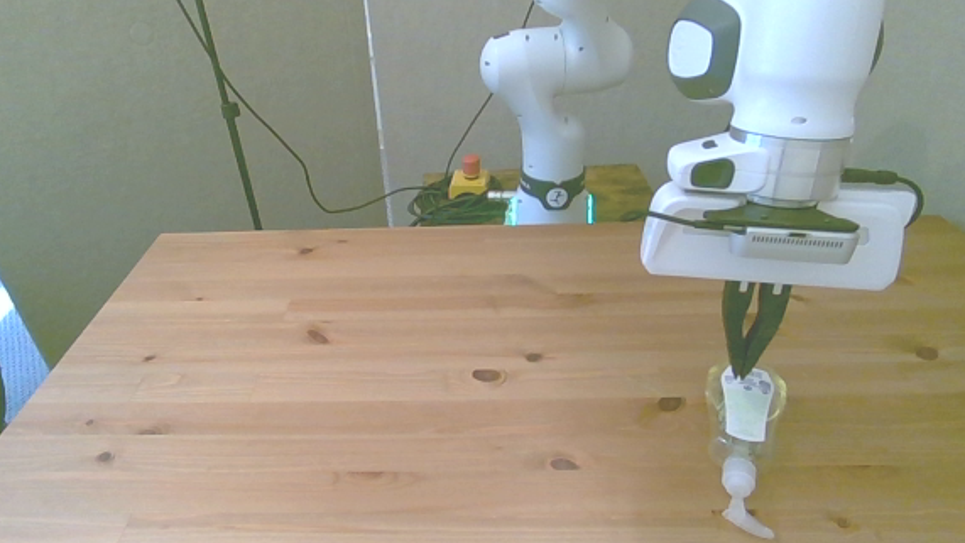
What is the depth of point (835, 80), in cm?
46.1
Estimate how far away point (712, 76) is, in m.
0.524
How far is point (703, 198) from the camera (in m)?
0.524
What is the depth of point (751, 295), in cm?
56.4
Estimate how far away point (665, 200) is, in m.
0.533
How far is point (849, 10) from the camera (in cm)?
44.4
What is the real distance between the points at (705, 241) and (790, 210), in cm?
6.6
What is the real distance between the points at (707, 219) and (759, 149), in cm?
6.9
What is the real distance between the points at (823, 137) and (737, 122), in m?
0.062
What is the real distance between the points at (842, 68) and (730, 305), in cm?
20.3
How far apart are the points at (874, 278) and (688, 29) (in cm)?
24.8
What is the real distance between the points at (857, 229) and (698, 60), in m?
0.181
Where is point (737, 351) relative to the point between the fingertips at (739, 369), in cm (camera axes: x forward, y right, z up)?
-1.8, -0.9, 1.9
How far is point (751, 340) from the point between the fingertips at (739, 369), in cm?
3.6
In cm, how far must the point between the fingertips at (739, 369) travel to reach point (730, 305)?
7.2
